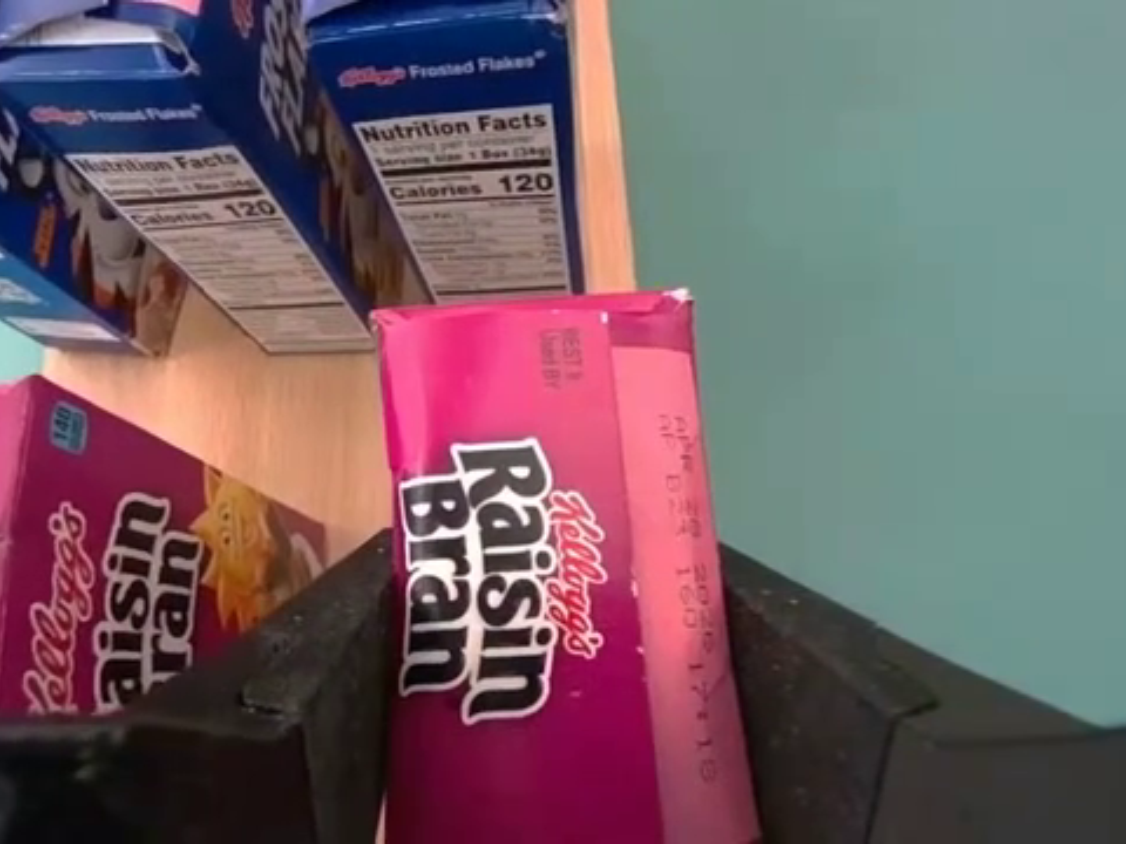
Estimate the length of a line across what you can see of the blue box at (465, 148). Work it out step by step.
Real span ≈ 4.1 cm
Edge pixels: (359, 155), (574, 141)
Span in the image = √((574 − 359)² + (155 − 141)²) = 215 px
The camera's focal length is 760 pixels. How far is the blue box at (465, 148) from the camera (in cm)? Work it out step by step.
Depth = focal length × real span ÷ span in the image = 760 × 4.1 ÷ 215 = 14.5 cm
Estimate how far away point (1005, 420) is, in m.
0.240
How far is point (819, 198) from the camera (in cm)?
27.2
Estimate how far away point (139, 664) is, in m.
0.125
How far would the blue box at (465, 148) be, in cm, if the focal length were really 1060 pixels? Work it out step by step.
Depth = focal length × real span ÷ span in the image = 1060 × 4.1 ÷ 215 = 20.2 cm
